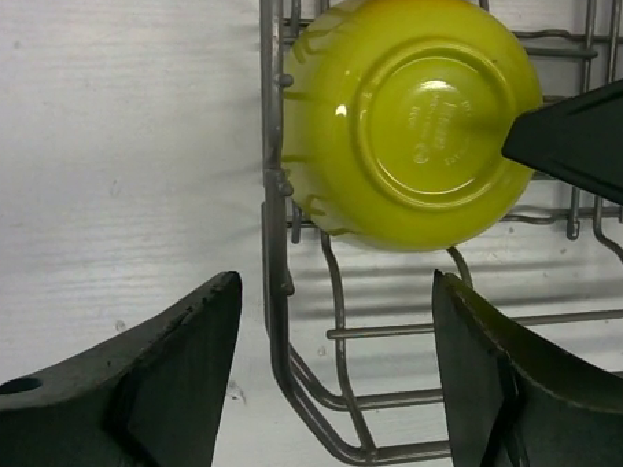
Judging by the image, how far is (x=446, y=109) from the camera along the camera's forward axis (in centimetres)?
18.3

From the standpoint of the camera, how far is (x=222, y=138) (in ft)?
0.773

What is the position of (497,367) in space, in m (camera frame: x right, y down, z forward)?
(0.029, 0.021, 0.083)

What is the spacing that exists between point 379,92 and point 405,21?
2.6 centimetres

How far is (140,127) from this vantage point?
23.0cm

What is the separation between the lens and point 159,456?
3.69 inches

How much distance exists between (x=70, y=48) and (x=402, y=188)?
145mm

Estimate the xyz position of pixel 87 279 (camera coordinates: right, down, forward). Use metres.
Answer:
(-0.097, 0.020, 0.241)

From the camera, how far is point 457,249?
261 mm

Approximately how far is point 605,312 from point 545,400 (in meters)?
0.245

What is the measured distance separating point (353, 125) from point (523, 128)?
56 millimetres

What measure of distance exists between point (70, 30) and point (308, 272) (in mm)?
141

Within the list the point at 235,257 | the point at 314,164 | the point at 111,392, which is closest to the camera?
the point at 111,392

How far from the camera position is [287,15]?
22.6cm

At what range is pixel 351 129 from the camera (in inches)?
7.10

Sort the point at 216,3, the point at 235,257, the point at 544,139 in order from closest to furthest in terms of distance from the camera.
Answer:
the point at 544,139 → the point at 216,3 → the point at 235,257

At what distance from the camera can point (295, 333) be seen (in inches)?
10.19

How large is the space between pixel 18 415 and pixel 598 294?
28.9 centimetres

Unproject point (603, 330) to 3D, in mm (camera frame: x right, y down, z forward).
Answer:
(162, 54, 284)

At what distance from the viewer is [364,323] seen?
262 mm

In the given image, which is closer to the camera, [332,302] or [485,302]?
[485,302]

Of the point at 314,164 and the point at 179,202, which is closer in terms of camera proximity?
the point at 314,164

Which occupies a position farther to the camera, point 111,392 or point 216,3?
point 216,3
